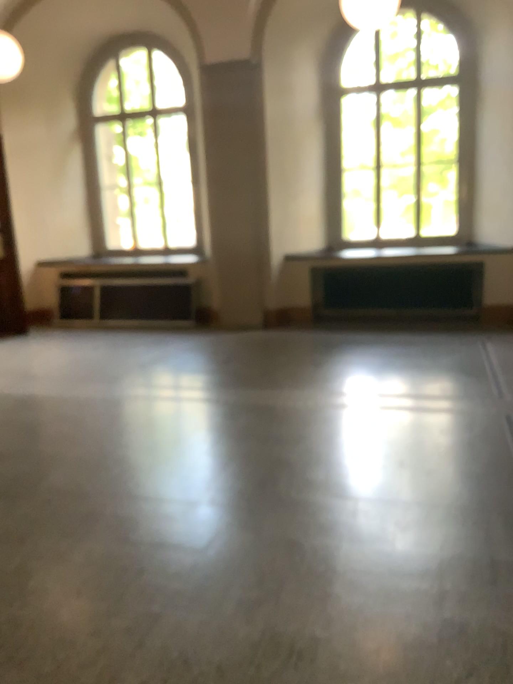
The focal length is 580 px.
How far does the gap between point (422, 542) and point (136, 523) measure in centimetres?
132

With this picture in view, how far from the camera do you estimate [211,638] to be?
2.00 meters

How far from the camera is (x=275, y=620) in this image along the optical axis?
2086 mm

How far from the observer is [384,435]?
371cm

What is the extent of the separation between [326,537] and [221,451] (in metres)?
1.16

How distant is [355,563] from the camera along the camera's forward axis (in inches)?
94.3

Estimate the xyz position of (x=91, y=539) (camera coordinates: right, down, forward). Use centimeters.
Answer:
(-75, 94, 268)

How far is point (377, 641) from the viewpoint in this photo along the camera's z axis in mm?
1956

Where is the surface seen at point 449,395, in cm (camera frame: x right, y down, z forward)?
(145, 46, 437)

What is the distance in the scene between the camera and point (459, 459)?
3.31 meters

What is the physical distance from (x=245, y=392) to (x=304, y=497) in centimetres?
182

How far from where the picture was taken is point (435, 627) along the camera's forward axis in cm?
201

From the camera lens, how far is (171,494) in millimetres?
3084

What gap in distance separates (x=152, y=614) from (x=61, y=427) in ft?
7.45

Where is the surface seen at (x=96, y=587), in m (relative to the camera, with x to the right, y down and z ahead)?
(-0.63, 1.01, 2.32)

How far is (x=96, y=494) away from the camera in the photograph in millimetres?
3125

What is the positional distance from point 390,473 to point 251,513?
2.75 ft
